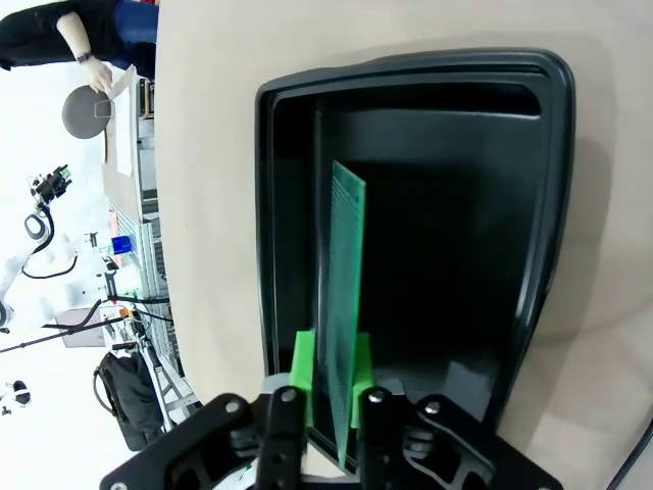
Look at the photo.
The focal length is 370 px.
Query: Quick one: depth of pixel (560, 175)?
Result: About 74 millimetres
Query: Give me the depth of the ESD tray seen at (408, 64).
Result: About 101 millimetres
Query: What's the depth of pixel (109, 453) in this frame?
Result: About 2213 millimetres
